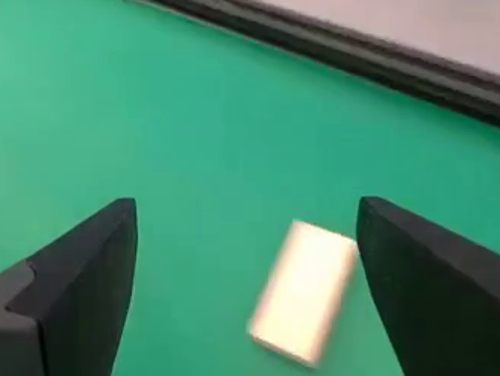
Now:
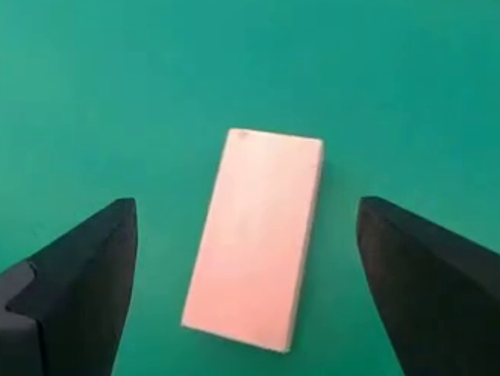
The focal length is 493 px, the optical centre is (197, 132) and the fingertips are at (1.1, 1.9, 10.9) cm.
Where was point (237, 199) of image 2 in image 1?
[290, 266]
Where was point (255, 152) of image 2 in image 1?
[307, 238]
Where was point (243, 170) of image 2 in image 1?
[297, 248]
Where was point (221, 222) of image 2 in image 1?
[278, 279]
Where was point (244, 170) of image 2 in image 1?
[298, 248]
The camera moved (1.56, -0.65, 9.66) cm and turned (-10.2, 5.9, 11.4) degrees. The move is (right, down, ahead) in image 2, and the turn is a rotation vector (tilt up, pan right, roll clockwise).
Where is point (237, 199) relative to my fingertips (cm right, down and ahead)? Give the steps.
In image 1: (290, 266)
Lens distortion: small
With the camera's turn undone = (290, 266) rotated by (10.2, -5.9, -11.4) degrees = (252, 159)
Parallax in y = 159 - 199 = -40 px
Pixels from centre = 159 - 132 = 27 px
Depth = (focal length × move down - pixels from centre × move ahead) / parallax = (493 × (-0.65) - 27 × 9.66) / (-40) = (-320.45 - 260.82) / (-40) = -581.27 / (-40) = 14.5 cm
Right of the camera = (x - centre x) × depth / focal length = (237 - 197) × 14.5 / 493 = 1.2 cm
Down from the camera = (y - centre y) × depth / focal length = (199 - 132) × 14.5 / 493 = 2.0 cm
From the fingertips = (right, down, depth) - fingertips = (1.2, 2.0, 14.5) - (1.1, 1.9, 10.9) = (0.1, 0.1, 3.6) cm
If I closed now, would that point be between the fingertips? no
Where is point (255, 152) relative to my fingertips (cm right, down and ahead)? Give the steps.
In image 1: (307, 238)
Lens distortion: small, but the point shifts too little to triangulate reliably
Estimated depth ≈ 15.0 cm
Right of the camera = (x - centre x) × depth / focal length = (255 - 197) × 15.0 / 493 = 1.8 cm
Down from the camera = (y - centre y) × depth / focal length = (152 - 132) × 15.0 / 493 = 0.6 cm
From the fingertips = (right, down, depth) - fingertips = (1.8, 0.6, 15.0) - (1.1, 1.9, 10.9) = (0.7, -1.3, 4.1) cm
If I closed now, would that point be between the fingertips? no
